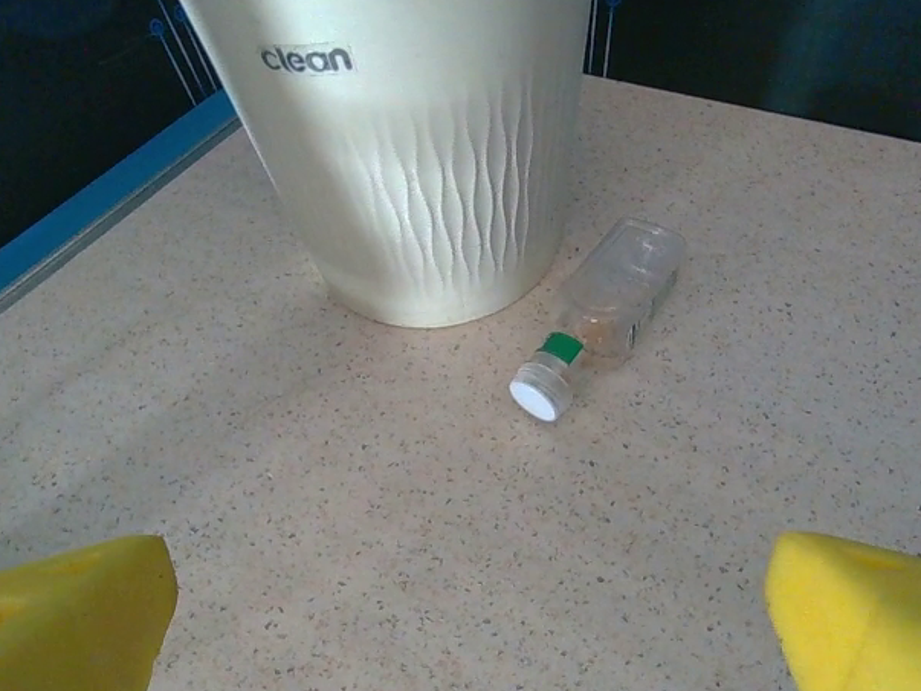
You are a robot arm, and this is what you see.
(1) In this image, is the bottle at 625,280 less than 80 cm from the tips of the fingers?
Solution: yep
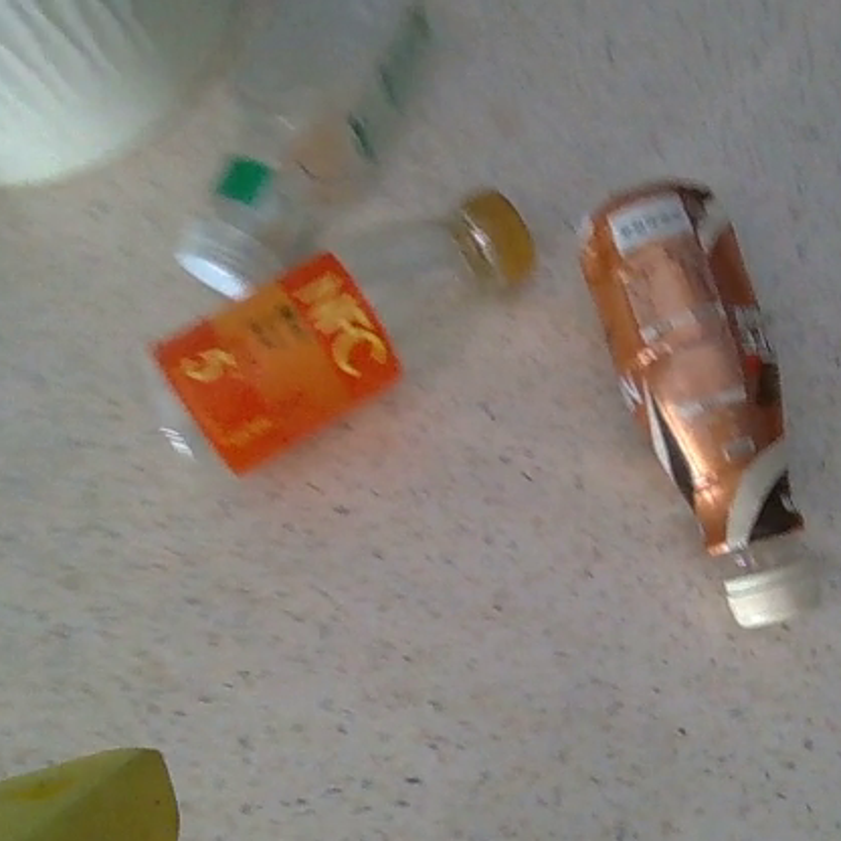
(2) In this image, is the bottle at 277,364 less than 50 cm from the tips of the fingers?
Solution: yep
